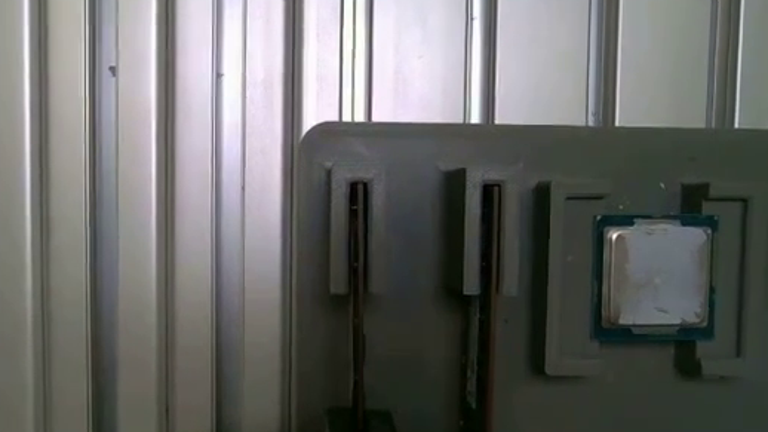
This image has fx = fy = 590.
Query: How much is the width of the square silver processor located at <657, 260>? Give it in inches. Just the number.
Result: 1.3
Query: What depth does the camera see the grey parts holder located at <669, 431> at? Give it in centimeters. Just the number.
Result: 18.3
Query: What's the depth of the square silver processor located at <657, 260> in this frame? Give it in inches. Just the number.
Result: 6.6
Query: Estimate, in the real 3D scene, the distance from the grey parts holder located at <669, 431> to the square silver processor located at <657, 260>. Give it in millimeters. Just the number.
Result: 58
